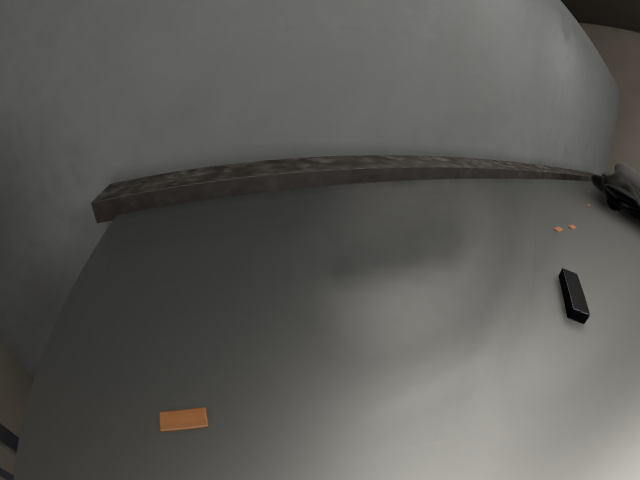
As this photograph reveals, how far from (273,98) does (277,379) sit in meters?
0.559

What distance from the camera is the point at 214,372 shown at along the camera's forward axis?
178 millimetres

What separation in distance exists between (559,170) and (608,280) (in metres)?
1.155

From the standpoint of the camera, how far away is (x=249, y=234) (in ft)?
1.198

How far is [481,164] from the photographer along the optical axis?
2.436ft

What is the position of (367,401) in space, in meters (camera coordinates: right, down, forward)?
(0.033, 0.112, 0.165)

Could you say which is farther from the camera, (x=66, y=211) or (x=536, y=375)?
(x=66, y=211)

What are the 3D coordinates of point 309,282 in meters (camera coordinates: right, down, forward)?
(-0.011, 0.044, 0.281)

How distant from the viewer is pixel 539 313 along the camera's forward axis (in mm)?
230

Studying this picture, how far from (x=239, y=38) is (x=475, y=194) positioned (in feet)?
2.103

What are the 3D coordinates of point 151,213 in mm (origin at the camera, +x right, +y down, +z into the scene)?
(-302, -47, 421)

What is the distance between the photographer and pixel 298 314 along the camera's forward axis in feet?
0.786

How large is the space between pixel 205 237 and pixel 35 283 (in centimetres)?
71.3

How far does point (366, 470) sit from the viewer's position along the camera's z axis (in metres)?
0.120

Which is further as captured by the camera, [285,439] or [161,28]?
[161,28]

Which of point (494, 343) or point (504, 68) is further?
point (504, 68)

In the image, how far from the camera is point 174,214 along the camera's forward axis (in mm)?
418

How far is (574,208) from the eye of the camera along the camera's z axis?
58.1 centimetres

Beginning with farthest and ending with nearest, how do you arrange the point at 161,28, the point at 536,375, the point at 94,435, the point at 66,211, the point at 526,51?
the point at 526,51
the point at 66,211
the point at 161,28
the point at 536,375
the point at 94,435

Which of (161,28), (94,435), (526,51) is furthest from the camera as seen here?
(526,51)

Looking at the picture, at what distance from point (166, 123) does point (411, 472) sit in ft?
2.169

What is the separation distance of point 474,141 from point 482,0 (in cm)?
53.0

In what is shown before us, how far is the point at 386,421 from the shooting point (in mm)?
150
